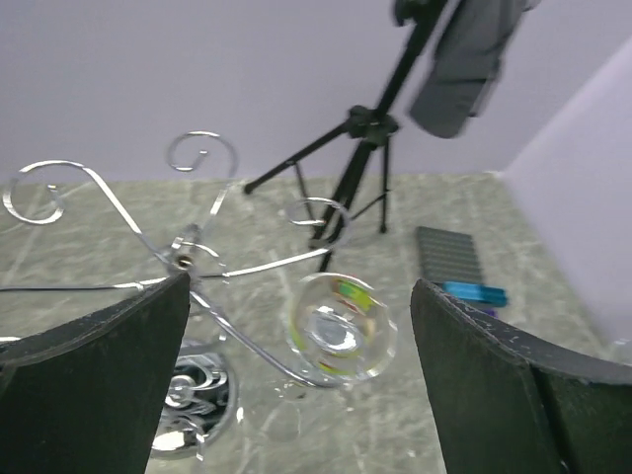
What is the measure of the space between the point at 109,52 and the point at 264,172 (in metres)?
0.330

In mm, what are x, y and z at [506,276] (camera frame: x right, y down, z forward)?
(398, 76, 800)

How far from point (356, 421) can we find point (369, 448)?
0.127 feet

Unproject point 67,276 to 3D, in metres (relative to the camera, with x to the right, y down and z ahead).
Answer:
(-0.354, 0.052, 0.549)

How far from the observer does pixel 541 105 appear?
2.733 feet

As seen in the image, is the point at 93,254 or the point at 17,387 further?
the point at 93,254

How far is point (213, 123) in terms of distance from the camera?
63.2 centimetres

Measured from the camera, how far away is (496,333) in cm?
9.1

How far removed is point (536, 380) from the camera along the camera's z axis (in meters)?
0.064

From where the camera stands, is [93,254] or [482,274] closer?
[93,254]

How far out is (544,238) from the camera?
35.81 inches

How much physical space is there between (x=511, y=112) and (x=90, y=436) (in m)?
0.934

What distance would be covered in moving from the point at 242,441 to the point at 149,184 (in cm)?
44.8

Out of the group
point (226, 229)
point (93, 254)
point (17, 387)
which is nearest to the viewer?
point (17, 387)

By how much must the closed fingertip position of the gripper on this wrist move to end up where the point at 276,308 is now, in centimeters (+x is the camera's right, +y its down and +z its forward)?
(-5.5, 9.2, 46.3)

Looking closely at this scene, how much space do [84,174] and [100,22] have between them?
264mm

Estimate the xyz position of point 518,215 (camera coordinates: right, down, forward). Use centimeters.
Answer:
(49.5, -5.7, 93.0)

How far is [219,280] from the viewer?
0.612 meters

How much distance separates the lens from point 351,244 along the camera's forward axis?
0.730 meters

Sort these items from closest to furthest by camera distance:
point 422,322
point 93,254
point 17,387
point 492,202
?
1. point 17,387
2. point 422,322
3. point 93,254
4. point 492,202

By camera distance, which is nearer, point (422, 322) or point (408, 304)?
point (422, 322)

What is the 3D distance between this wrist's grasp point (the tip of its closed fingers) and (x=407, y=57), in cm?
32.9

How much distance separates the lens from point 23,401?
0.065 meters

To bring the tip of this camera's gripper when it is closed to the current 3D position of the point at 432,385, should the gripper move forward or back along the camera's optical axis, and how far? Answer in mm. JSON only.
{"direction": "back", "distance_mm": 28}

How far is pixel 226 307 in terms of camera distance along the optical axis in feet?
1.937

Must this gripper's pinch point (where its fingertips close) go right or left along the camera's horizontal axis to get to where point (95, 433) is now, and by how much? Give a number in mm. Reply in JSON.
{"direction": "left", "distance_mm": 44}

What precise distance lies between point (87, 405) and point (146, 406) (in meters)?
0.032
